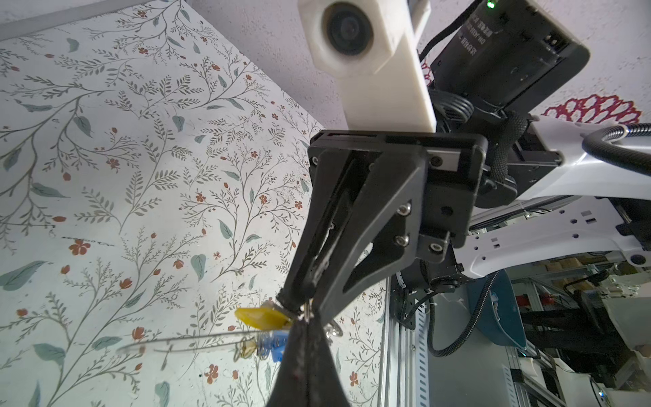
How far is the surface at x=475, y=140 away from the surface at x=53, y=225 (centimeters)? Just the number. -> 38.8
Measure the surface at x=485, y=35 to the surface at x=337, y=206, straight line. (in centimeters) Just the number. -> 13.1
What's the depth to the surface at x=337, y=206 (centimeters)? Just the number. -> 12.4
